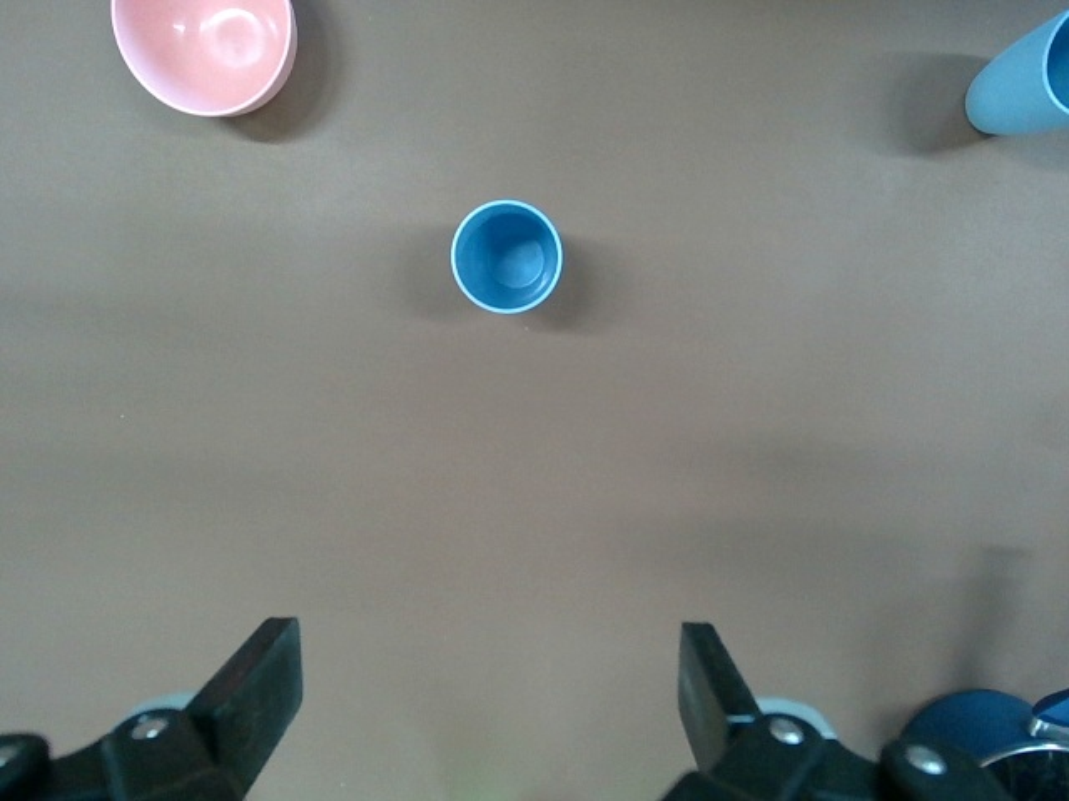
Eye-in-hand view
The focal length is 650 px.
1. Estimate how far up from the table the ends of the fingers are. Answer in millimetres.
422 mm
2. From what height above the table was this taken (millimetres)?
570 mm
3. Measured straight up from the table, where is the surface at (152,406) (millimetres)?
0 mm
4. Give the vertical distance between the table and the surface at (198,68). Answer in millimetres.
20 mm
